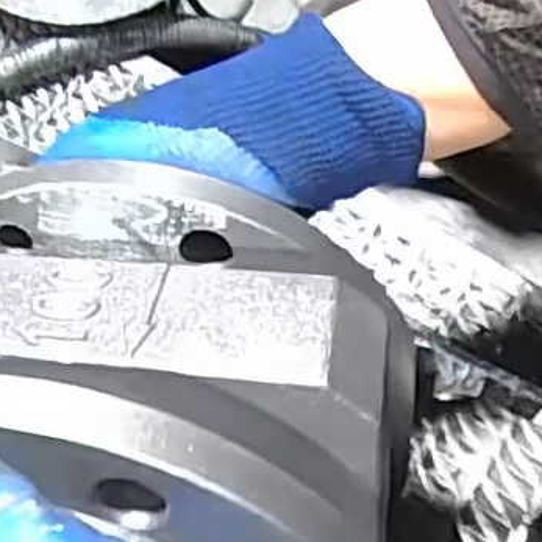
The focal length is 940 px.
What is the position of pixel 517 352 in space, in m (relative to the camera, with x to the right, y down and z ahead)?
(0.126, 0.041, 0.498)

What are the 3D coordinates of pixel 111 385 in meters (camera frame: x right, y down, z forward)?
(-0.045, 0.032, 0.266)

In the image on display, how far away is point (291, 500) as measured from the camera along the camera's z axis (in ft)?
0.811

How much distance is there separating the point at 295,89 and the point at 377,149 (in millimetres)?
33

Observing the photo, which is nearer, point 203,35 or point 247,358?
point 247,358

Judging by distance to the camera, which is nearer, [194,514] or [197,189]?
[194,514]

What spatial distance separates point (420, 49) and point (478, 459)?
0.806 ft

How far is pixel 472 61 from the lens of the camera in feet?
0.978

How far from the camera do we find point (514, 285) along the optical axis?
511 mm

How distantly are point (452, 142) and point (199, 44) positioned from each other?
295mm

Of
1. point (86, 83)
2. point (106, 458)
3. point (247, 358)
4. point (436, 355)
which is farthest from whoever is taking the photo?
point (86, 83)

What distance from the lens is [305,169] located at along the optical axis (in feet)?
1.032

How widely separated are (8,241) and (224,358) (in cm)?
10.9

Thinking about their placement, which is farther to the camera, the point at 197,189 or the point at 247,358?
the point at 197,189

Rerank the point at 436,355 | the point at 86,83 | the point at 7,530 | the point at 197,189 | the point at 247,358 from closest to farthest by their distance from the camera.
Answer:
1. the point at 7,530
2. the point at 247,358
3. the point at 197,189
4. the point at 436,355
5. the point at 86,83

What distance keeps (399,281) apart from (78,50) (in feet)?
0.770

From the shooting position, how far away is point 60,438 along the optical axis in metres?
0.233

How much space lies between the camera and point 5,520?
20.2cm

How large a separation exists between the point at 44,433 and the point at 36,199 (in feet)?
0.345

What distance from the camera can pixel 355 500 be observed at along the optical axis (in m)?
0.282

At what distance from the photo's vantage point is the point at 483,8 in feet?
0.943

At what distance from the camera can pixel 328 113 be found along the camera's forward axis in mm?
307

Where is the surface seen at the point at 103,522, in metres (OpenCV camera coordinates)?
(-0.044, 0.066, 0.253)
